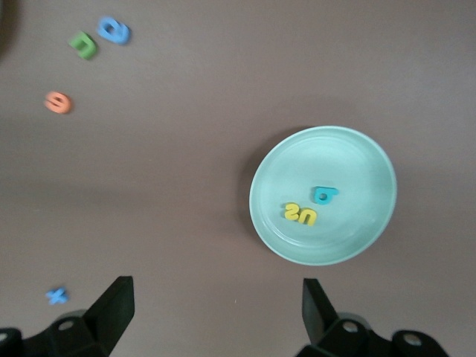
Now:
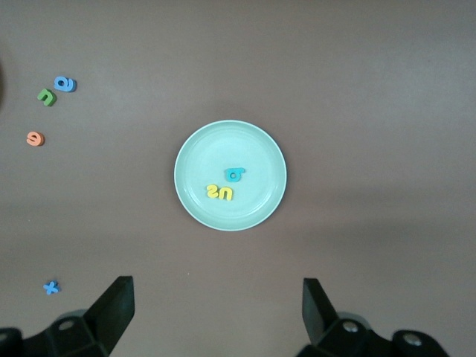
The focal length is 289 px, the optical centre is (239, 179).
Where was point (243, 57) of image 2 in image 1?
[374, 42]
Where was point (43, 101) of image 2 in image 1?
[78, 50]
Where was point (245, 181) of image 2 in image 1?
[334, 205]
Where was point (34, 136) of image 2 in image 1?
[58, 99]
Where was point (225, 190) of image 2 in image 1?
[309, 212]
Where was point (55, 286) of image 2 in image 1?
[62, 295]
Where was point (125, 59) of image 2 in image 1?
[209, 12]
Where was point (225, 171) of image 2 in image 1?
[313, 189]
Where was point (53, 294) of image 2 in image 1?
[58, 304]
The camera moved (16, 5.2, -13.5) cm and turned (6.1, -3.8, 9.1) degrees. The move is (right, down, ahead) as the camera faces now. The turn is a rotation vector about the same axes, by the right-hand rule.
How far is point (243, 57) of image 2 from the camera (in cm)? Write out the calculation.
Same point in image 1: (374, 42)
Lens distortion: small
With the camera's turn undone = (374, 42) rotated by (-6.1, 3.8, -9.1) degrees = (370, 54)
Parallax in x = 370 − 243 = 127 px
Pixels from centre = 370 − 239 = 131 px
Depth = (focal length × move right − pixels from centre × move ahead) ÷ parallax = (289 × 16 − 131 × (-13.5)) ÷ 127 = (4624 − (-1768.5)) ÷ 127 = 6392.5 ÷ 127 = 50.3 cm
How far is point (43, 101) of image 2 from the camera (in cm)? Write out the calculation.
Same point in image 1: (78, 50)
Lens distortion: small
With the camera's turn undone = (78, 50) rotated by (-6.1, 3.8, -9.1) degrees = (93, 112)
Parallax in x = 93 − 43 = 50 px
Pixels from centre = 93 − 239 = -146 px
Depth = (focal length × move right − pixels from centre × move ahead) ÷ parallax = (289 × 16 − (-146) × (-13.5)) ÷ 50 = (4624 − 1971) ÷ 50 = 2653 ÷ 50 = 53.1 cm
